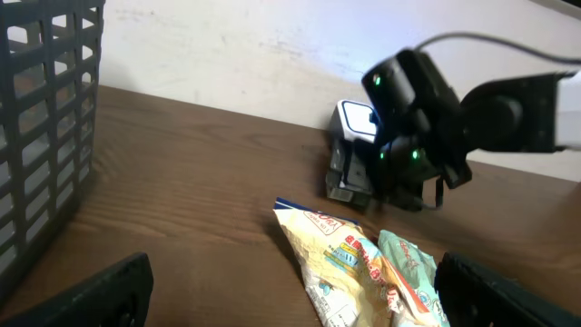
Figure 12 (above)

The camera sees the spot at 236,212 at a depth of 35.5 centimetres.
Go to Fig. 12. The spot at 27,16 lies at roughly 15.2 centimetres from the camera.
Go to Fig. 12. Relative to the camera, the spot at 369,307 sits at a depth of 23.5 centimetres.
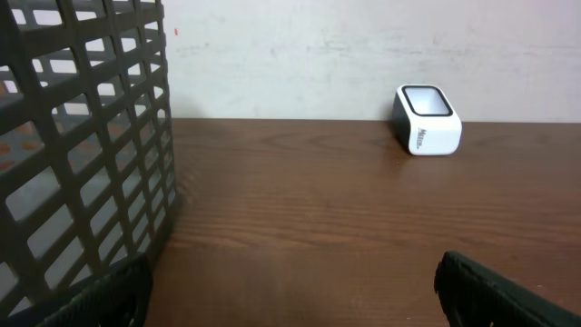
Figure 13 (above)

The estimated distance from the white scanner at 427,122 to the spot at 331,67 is 20.7 centimetres.
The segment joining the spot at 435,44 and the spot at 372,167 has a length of 27.4 centimetres.
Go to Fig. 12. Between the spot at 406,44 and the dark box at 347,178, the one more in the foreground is the dark box at 347,178.
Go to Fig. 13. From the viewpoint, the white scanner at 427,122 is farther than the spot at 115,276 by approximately 37.8 centimetres.
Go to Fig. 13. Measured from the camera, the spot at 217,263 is 29.4 centimetres away.
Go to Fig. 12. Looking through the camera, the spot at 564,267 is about 46.1 centimetres away.
